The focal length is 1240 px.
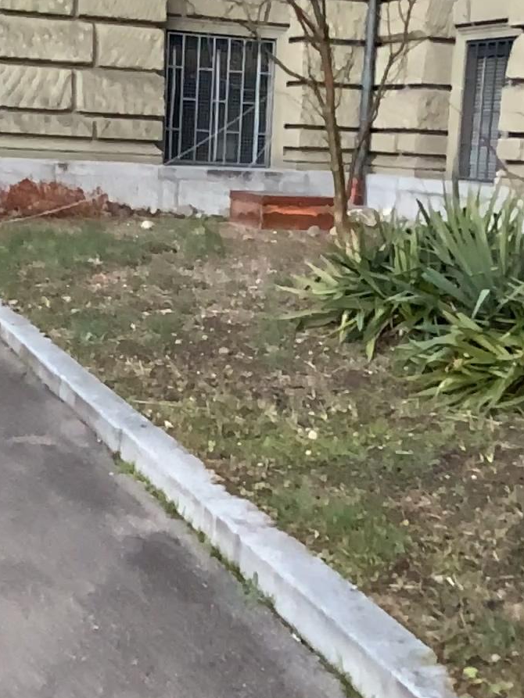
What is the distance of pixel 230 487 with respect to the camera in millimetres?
4078

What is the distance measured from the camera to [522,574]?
3.24 metres

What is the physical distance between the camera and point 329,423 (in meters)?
4.78

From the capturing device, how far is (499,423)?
188 inches

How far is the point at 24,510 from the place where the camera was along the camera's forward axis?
4.05m

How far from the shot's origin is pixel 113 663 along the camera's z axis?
2997 millimetres

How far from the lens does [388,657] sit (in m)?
2.83
